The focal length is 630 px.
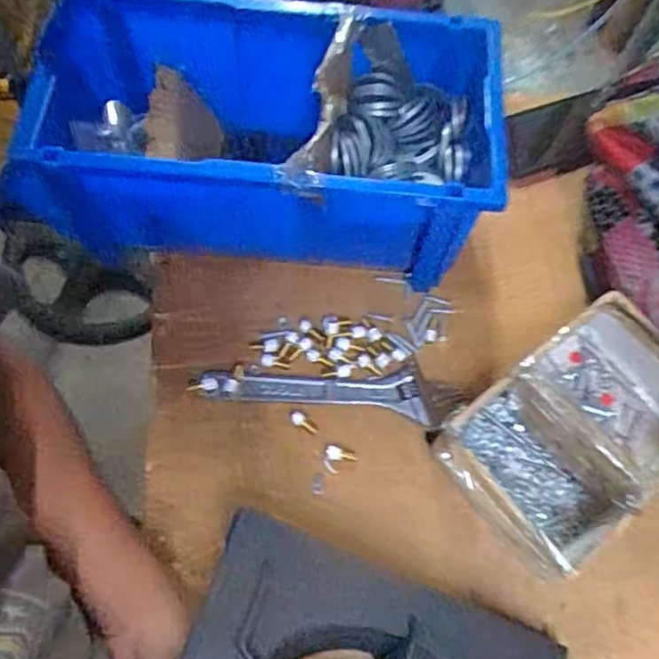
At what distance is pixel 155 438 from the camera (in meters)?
0.59

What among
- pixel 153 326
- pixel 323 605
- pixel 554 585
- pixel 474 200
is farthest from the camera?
pixel 153 326

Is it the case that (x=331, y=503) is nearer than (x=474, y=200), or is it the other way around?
(x=474, y=200)

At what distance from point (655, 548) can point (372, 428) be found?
0.906 ft

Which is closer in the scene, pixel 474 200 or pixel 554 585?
pixel 474 200

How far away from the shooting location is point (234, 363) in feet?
2.01

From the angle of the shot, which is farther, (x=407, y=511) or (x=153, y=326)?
(x=153, y=326)

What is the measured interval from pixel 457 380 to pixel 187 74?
0.40 meters

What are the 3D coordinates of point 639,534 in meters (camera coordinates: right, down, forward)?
(0.281, 0.186, 0.567)

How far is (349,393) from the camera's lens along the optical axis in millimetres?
604

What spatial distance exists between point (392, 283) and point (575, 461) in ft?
0.80

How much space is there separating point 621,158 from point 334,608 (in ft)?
1.50

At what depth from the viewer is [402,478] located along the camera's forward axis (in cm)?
57.5

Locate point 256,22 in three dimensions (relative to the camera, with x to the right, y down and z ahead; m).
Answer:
(-0.066, -0.276, 0.565)

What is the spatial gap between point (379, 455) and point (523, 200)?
336mm

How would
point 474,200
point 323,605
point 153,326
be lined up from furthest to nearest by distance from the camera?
point 153,326, point 474,200, point 323,605

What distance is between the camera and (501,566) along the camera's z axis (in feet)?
1.79

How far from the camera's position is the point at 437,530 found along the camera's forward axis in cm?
55.8

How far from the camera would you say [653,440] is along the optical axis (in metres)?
0.60

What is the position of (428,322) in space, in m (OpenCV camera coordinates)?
(0.100, -0.007, 0.633)

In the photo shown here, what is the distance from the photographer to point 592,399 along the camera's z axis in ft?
2.02

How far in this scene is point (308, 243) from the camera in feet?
1.90

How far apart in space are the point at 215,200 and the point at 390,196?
142 mm
